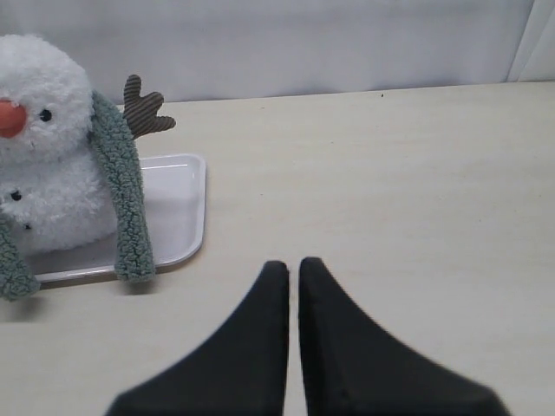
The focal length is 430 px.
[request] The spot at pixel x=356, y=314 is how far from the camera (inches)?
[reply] 3.3
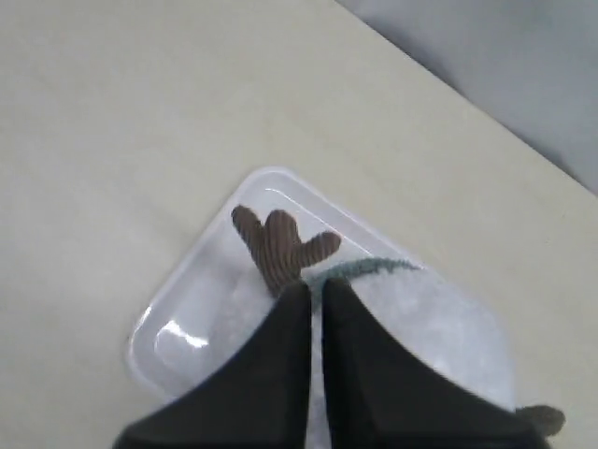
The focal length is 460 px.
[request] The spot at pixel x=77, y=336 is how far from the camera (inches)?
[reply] 12.7
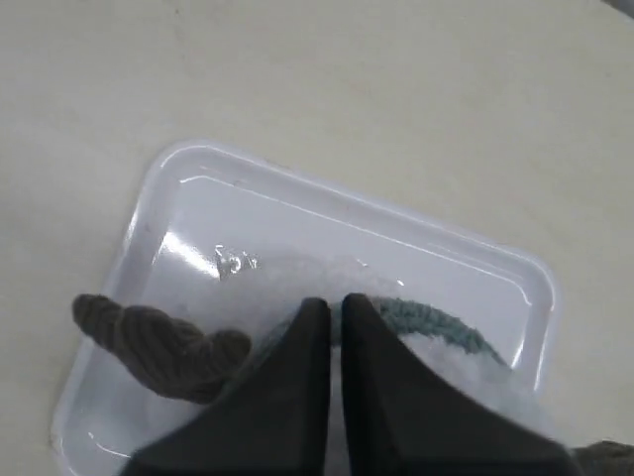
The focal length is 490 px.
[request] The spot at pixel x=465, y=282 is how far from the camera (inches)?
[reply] 12.6
